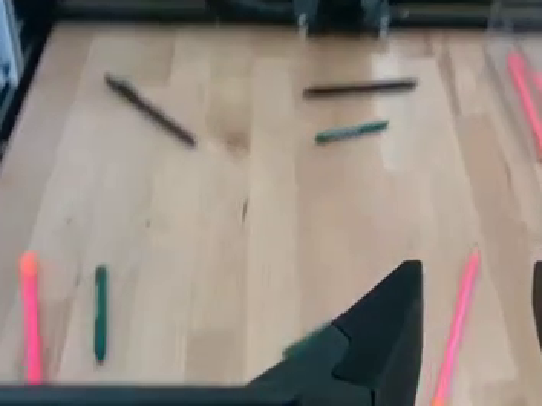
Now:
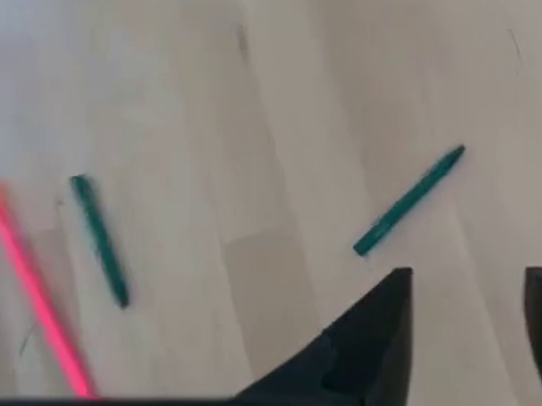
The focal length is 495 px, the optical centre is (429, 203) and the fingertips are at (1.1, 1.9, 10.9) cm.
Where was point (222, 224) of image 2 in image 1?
[194, 320]
